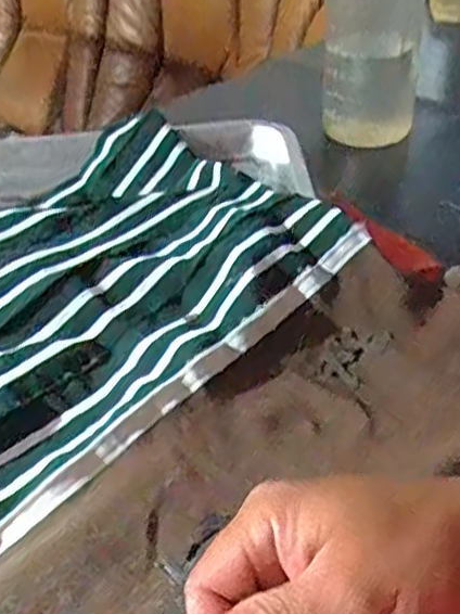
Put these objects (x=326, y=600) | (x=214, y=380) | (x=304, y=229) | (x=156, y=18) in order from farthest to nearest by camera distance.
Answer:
(x=156, y=18) → (x=304, y=229) → (x=214, y=380) → (x=326, y=600)

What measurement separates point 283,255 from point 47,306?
6.89 inches

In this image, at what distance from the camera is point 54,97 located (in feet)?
6.385

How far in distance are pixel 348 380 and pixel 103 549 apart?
0.651ft

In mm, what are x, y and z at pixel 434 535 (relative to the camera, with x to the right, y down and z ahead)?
(73, 81, 235)

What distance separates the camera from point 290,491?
10.11 inches

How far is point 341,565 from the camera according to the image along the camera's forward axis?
0.749 feet

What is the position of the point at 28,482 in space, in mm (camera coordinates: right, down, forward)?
(-118, 103, 407)

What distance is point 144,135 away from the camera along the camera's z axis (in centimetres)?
71.3

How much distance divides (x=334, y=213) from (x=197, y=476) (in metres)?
0.260

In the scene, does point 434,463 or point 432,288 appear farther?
point 432,288

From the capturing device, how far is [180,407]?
436mm

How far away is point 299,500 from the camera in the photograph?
0.820ft

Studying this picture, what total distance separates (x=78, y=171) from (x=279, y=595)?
0.563 meters

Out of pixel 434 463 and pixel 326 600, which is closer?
pixel 326 600

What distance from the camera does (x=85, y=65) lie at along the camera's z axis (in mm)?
1866

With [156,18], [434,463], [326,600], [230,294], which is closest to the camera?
[326,600]

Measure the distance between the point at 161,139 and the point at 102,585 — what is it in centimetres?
46.8

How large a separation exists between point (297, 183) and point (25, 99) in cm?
160.5

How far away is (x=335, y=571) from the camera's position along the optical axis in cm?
22.8

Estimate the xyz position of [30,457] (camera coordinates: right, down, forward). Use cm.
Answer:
(-12.1, 9.2, 42.7)

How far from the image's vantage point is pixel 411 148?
80.1cm

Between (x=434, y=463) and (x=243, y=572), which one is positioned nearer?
(x=243, y=572)
